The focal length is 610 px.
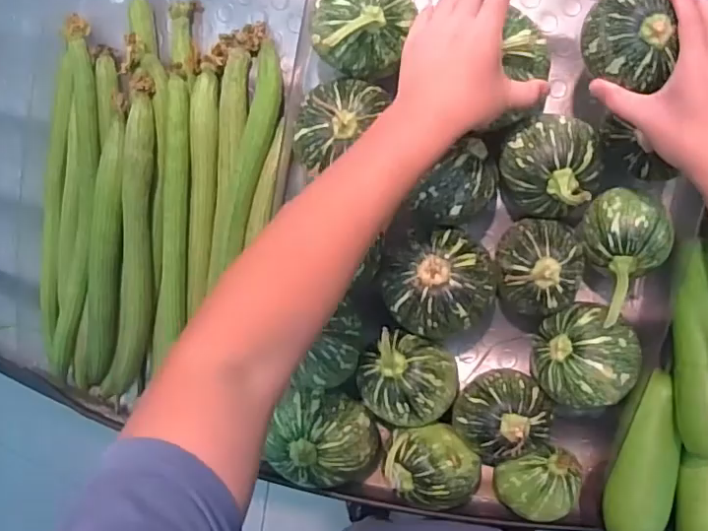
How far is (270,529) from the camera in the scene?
1.522m

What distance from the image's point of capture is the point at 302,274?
1.386 ft

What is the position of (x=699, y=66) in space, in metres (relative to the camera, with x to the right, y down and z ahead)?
(0.264, -0.149, 0.394)

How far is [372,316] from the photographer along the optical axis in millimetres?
610

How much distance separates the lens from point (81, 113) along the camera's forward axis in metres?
0.654

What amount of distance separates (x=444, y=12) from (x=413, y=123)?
12.5 centimetres

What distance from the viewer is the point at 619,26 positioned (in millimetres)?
425

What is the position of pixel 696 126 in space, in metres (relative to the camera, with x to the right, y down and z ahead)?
(0.256, -0.100, 0.394)

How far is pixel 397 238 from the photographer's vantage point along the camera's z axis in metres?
0.599

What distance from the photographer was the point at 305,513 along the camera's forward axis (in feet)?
5.076

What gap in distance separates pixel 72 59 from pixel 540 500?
71.9cm

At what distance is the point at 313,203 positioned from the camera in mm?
436

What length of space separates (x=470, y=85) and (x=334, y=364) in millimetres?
297

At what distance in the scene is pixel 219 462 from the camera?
345 millimetres

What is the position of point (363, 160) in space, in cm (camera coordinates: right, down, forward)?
(0.7, -7.6, 44.3)
